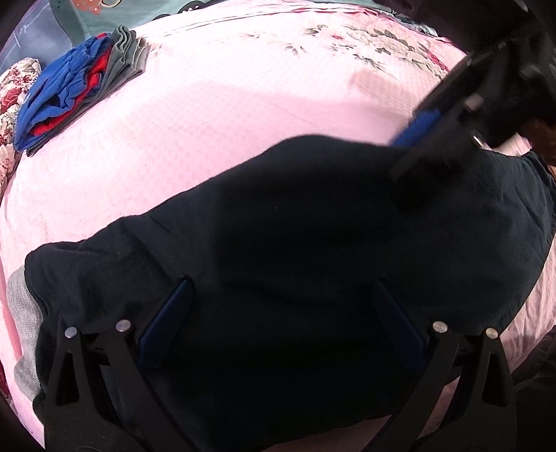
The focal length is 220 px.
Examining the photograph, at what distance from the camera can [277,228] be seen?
0.11m

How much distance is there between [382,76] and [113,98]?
34.8 centimetres

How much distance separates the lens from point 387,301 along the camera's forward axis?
86mm

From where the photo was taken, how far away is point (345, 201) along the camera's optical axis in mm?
116

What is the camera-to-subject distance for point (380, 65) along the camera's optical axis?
21.1 centimetres

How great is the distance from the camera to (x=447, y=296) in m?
0.10

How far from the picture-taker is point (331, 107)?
16.9 cm

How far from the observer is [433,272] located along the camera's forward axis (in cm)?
10.6

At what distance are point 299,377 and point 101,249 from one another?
0.444ft

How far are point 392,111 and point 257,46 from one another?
0.19 metres

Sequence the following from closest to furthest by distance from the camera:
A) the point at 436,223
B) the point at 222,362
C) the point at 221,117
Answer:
the point at 222,362 → the point at 436,223 → the point at 221,117

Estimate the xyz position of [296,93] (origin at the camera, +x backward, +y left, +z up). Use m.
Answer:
(-0.175, -0.017, 0.122)

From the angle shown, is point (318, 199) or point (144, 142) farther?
point (144, 142)

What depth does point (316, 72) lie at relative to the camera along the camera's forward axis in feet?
0.63

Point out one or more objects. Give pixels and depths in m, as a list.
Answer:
- pink bedspread (245, 100): 0.171 m

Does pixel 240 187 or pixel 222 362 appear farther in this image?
pixel 240 187

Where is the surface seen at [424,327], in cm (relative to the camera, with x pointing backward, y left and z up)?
(-6.3, -5.6, -3.9)

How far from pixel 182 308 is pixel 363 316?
92mm
